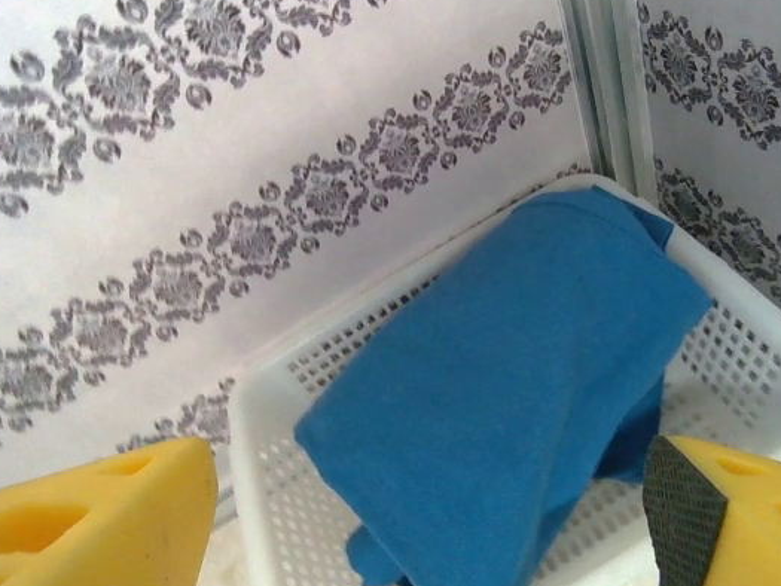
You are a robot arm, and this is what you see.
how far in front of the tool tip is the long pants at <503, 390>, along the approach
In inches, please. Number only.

8.0

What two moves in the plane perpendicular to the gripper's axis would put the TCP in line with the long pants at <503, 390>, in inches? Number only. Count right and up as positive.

1.7, -6.1

